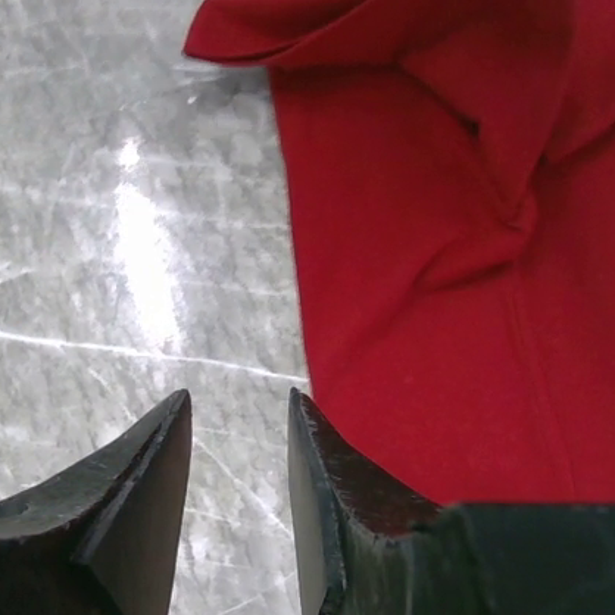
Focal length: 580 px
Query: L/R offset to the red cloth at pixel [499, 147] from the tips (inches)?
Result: right 4.6
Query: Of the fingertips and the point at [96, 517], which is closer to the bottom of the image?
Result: the point at [96, 517]
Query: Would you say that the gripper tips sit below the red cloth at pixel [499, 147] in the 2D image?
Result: yes
